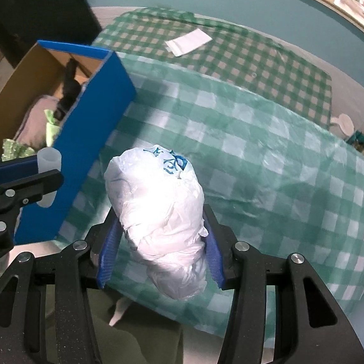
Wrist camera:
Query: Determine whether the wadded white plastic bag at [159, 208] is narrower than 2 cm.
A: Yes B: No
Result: B
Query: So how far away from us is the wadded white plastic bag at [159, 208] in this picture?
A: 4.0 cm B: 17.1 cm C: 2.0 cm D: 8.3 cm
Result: D
